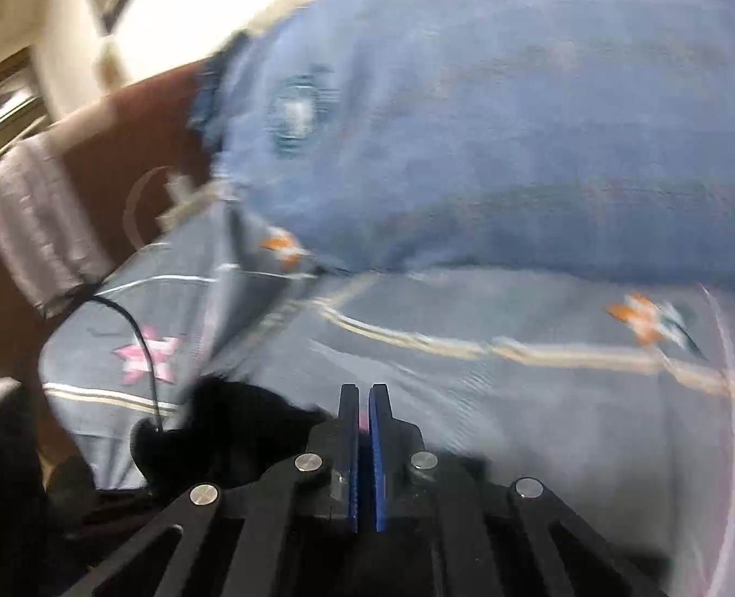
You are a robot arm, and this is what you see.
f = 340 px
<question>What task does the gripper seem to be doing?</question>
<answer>Perhaps handling bedding; it's not clear</answer>
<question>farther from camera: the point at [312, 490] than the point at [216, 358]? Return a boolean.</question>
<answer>False</answer>
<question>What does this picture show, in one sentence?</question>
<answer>It shows a black two-fingered gripper in front of a patterned grey cover with a big blue pillow-like object on it.</answer>
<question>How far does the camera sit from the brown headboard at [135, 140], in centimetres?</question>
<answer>52.6</answer>
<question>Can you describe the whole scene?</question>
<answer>A black gripper with two narrow fingers points toward what looks like a bed or couch covered in grey fabric with stripes and orange and pink star or flower shapes. A large, blue, pillow-like object lies across the top of the view, with a brown surface and a hanging pale cloth to the left. Something black and fuzzy-looking and a thin black cable are near the gripper.</answer>
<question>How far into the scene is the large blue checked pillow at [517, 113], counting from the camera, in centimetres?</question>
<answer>30.9</answer>
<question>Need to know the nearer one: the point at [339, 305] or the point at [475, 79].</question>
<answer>point at [475, 79]</answer>
